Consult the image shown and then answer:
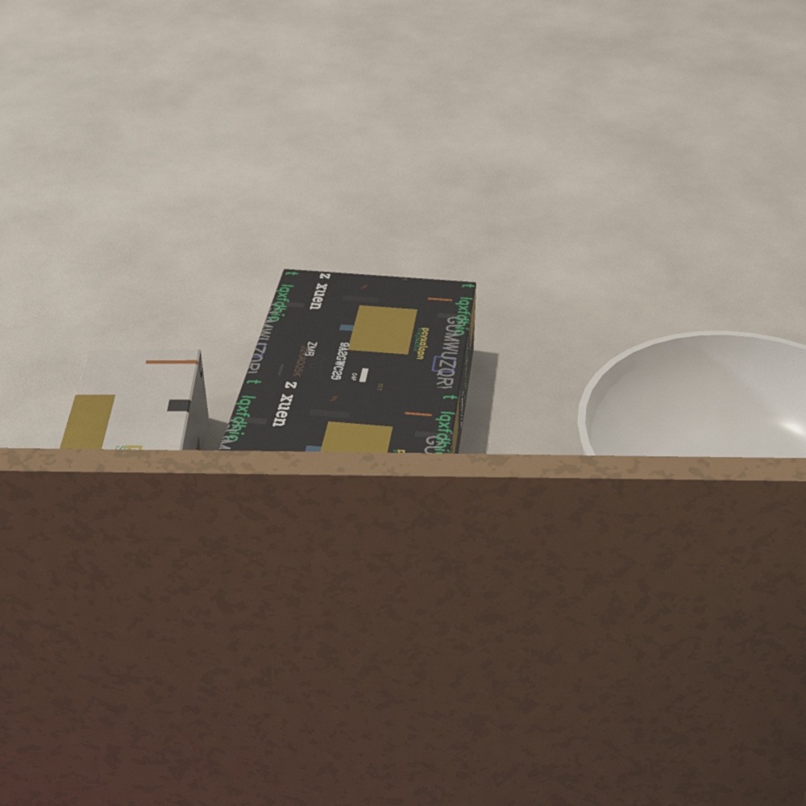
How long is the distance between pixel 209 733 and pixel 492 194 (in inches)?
19.77

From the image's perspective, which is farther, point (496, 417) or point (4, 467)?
point (496, 417)

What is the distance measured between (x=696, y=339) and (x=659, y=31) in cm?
39.6

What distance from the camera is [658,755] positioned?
0.896 feet

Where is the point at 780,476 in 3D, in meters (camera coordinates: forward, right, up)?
(0.226, 0.064, -0.012)

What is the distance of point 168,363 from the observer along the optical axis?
55.2 cm

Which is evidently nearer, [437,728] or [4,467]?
[4,467]

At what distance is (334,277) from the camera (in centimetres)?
60.0

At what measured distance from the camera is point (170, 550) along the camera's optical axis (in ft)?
0.784

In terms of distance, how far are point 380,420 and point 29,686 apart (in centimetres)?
27.2

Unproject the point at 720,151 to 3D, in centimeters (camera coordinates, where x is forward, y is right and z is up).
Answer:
(76.9, 18.2, 14.4)

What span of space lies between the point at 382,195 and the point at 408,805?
1.602 ft

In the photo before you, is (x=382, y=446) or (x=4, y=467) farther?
(x=382, y=446)

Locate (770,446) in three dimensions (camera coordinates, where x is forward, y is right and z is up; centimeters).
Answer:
(56.3, 15.4, -1.8)

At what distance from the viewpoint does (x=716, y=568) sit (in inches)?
9.40

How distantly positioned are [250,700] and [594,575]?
7.4 cm

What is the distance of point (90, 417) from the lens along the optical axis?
526 mm

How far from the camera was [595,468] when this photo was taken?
22.8 centimetres

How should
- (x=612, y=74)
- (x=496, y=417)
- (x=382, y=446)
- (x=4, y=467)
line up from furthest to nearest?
1. (x=612, y=74)
2. (x=496, y=417)
3. (x=382, y=446)
4. (x=4, y=467)

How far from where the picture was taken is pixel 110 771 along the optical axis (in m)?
0.280

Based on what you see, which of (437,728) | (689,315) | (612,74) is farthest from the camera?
(612,74)

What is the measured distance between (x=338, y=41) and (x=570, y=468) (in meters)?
0.708

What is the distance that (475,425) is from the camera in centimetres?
58.0
